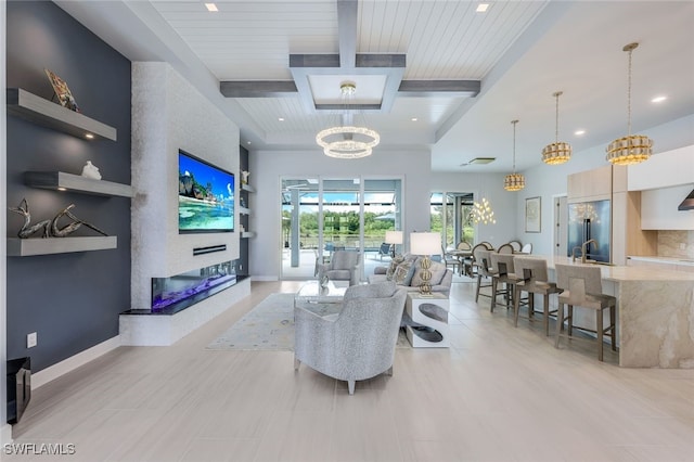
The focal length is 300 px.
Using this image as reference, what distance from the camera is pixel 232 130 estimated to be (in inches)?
224

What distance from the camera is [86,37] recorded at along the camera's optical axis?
3039mm

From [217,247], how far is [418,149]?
5.17m

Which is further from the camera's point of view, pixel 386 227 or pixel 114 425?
pixel 386 227

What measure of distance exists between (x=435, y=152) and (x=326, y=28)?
5089 mm

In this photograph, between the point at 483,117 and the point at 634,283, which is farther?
the point at 483,117

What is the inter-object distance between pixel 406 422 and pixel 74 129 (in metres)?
3.72

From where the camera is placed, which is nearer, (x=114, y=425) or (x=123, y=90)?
(x=114, y=425)

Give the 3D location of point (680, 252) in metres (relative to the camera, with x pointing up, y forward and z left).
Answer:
(-0.36, 5.12, -5.61)

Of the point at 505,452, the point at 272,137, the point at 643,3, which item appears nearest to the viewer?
the point at 505,452

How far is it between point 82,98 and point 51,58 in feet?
1.27

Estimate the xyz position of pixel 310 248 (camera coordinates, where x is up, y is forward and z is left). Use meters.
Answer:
(-0.48, 8.09, 0.96)

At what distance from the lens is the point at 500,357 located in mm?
3287

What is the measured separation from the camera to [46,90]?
263 centimetres

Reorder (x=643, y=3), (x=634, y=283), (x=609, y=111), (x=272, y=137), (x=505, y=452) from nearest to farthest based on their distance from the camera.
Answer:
(x=505, y=452) < (x=643, y=3) < (x=634, y=283) < (x=609, y=111) < (x=272, y=137)

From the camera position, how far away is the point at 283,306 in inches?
207

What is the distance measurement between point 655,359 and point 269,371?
3.82m

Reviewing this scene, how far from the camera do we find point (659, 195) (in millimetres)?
5180

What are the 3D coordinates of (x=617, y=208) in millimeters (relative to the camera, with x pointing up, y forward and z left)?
(408, 5594, -4971)

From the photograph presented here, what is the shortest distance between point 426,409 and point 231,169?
4.99 metres

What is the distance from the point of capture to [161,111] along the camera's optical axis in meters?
3.65

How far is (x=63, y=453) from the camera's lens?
187 cm

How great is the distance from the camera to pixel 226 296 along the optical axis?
509 cm
